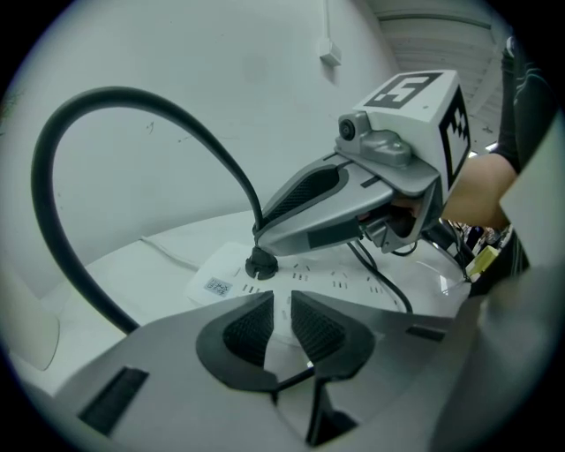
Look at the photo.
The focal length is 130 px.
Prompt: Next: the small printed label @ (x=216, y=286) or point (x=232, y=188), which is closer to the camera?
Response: the small printed label @ (x=216, y=286)

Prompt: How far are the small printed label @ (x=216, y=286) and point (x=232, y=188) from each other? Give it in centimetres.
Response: 25.8 centimetres

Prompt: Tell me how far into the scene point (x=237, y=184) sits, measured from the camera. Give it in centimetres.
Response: 32.4 centimetres

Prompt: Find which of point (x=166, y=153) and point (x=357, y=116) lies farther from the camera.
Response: point (x=166, y=153)

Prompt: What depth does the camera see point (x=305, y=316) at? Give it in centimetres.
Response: 8.3 centimetres

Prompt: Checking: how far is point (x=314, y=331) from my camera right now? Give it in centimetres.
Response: 7.1 centimetres

